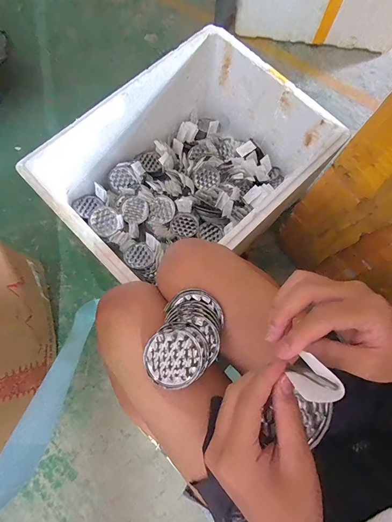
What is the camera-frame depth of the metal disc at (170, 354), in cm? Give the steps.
Opposite edges: (143, 357), (206, 357)
Physical size across the view ≈ 8.5 cm
Apparent size = 206 − 143 = 63 px
Focal length ≈ 300 px
Depth = focal length × physical size / apparent size = 300 × 8.5 / 63 = 40.5 cm
